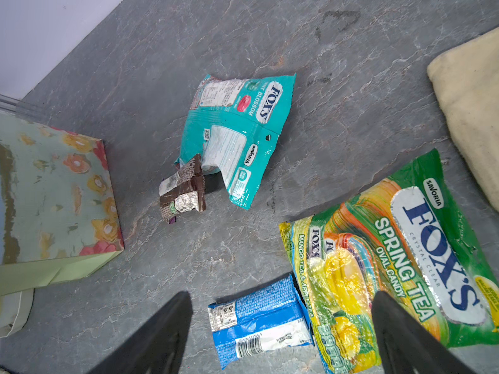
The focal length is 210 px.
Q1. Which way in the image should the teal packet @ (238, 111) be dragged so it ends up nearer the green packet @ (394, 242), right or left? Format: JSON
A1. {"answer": "right"}

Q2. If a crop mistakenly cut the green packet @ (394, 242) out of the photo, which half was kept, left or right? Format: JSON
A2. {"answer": "left"}

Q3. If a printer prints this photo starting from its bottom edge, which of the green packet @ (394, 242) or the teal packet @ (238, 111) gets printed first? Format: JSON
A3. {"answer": "the green packet"}

